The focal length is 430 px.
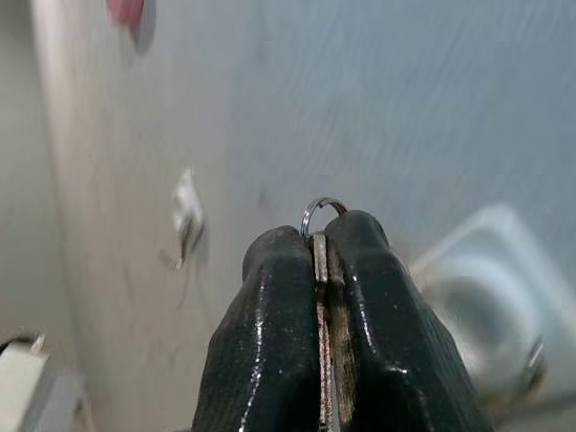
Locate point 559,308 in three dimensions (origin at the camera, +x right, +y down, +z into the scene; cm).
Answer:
(5.5, 1.9, 8.4)

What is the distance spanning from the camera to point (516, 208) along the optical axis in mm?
92

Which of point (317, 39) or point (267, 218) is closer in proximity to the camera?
point (317, 39)

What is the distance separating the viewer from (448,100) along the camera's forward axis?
0.10 meters

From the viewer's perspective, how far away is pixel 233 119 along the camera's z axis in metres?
0.21

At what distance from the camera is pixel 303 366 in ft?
0.19

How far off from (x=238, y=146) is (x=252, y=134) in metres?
0.01

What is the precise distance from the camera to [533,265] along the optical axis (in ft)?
0.29

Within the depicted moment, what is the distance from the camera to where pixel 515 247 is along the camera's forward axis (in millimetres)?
91

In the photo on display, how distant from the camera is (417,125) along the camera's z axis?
11.3 cm

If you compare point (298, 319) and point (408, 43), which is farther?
point (408, 43)

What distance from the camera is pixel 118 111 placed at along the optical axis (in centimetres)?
44.6

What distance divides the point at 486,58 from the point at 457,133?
1.8 centimetres

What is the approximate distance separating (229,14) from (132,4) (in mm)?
167

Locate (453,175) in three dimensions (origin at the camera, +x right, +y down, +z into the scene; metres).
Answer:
(0.041, -0.010, 0.104)

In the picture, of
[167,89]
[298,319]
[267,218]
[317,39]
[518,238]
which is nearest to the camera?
[298,319]
